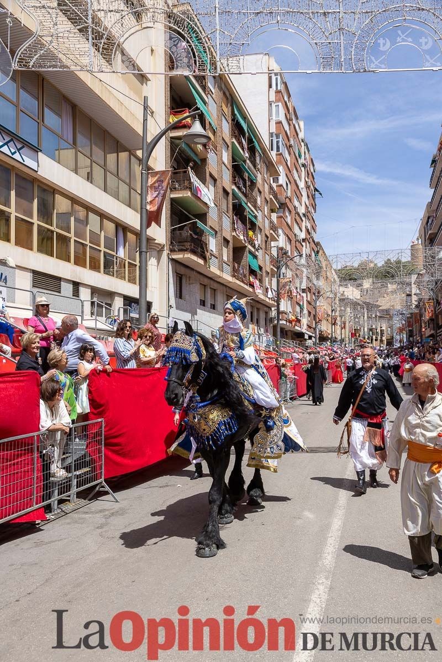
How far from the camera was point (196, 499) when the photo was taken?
679 cm

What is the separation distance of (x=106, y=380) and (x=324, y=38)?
7.79 m

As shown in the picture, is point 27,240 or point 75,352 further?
point 27,240

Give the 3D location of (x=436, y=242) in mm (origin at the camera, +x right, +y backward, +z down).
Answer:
(27613, -67625, -11378)

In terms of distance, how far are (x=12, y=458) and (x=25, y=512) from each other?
566mm

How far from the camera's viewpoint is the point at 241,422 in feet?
17.5

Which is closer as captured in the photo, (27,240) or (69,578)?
(69,578)

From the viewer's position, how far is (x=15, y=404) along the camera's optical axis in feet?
18.1

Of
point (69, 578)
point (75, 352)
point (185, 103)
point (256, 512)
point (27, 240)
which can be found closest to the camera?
point (69, 578)

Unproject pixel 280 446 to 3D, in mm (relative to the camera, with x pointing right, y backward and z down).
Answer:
(737, -6477, 1416)

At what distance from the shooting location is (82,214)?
18.8 metres

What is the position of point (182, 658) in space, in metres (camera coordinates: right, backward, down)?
(-0.23, -3.12, 1.95)

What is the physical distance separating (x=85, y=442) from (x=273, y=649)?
4.05m

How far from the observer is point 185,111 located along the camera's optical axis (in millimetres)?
26844

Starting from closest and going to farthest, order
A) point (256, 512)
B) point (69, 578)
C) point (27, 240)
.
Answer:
point (69, 578)
point (256, 512)
point (27, 240)

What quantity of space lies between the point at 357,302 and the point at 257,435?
5681cm

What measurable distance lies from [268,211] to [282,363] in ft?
99.6

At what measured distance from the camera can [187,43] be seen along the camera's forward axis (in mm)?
10648

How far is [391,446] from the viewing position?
4.79 metres

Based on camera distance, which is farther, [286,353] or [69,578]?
[286,353]

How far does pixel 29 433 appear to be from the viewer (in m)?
5.63

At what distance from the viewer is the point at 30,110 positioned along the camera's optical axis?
15859mm

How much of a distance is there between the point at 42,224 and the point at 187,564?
46.1ft
